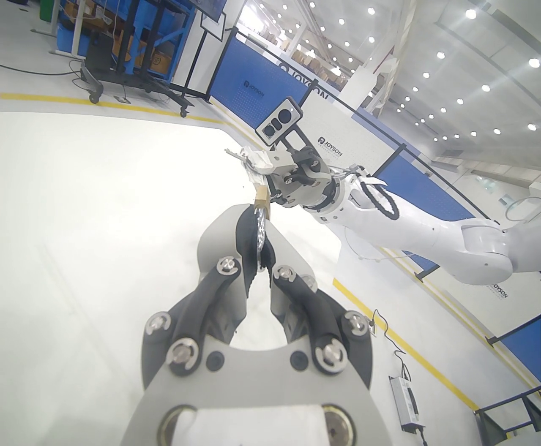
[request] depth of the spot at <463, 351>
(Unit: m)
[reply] 1.978 metres
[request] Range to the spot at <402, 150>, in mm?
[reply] 2429 millimetres
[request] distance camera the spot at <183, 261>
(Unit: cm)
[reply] 28.2 centimetres
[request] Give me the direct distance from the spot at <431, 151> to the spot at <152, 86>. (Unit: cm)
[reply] 736.5 centimetres
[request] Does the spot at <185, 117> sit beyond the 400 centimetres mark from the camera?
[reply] Nope
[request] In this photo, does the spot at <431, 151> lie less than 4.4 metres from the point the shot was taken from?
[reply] Nope
